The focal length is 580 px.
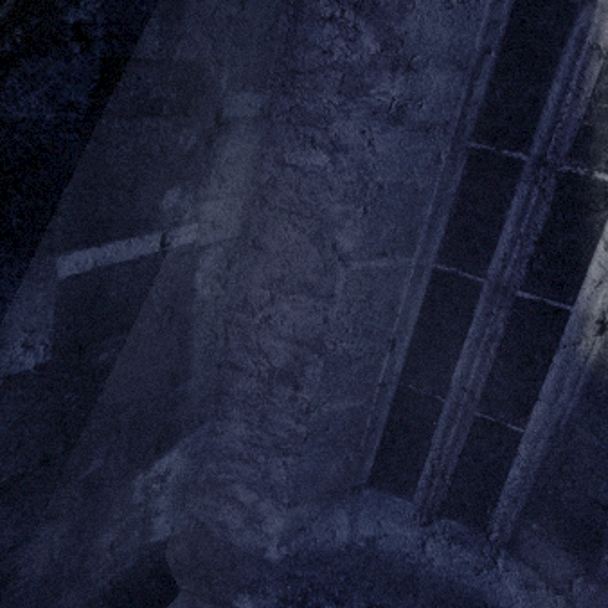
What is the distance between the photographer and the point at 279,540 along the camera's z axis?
10.4 feet

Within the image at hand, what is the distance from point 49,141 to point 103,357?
862mm

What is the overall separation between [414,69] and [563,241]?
3.23ft

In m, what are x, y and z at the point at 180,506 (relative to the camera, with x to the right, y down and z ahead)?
(-0.61, 0.97, 3.06)

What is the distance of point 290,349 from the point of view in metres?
2.66

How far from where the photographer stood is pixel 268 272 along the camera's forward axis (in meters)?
2.52

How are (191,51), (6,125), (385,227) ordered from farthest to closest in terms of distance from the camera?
(385,227) > (191,51) > (6,125)

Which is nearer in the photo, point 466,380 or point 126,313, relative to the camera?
point 126,313

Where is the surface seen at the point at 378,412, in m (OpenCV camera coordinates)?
(0.37, 0.52, 3.01)

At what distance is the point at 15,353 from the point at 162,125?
85cm

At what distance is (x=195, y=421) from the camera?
9.22ft

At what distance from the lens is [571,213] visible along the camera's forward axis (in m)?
2.36

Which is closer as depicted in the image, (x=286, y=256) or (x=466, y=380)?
(x=286, y=256)

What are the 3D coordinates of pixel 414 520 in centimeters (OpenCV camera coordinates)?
(57, 109, 321)

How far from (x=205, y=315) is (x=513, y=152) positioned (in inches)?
57.7

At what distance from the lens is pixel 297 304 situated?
2.56 m

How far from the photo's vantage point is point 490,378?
2779 millimetres

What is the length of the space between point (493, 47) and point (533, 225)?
0.76 metres

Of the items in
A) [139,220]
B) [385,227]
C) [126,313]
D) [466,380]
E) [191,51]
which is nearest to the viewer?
[191,51]

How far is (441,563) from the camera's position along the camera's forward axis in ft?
10.4

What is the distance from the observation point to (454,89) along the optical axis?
2.18 metres

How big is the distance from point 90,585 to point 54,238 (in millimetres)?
1757

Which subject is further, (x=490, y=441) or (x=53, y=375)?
(x=490, y=441)
